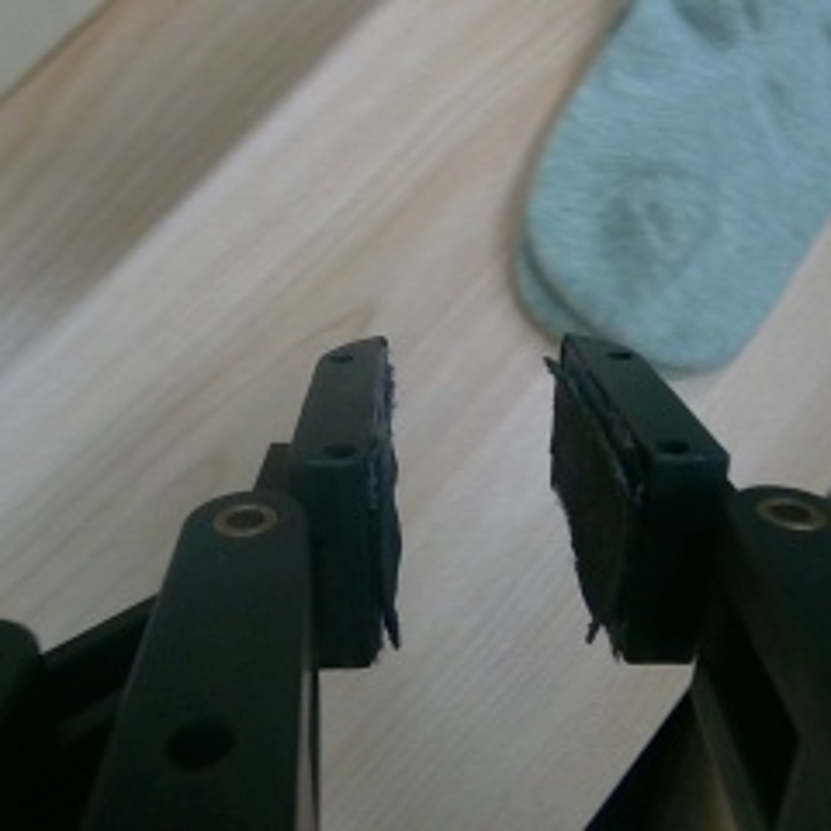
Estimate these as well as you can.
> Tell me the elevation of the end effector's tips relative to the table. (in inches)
2.8
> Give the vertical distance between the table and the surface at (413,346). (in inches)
0.0
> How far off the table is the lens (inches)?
7.0
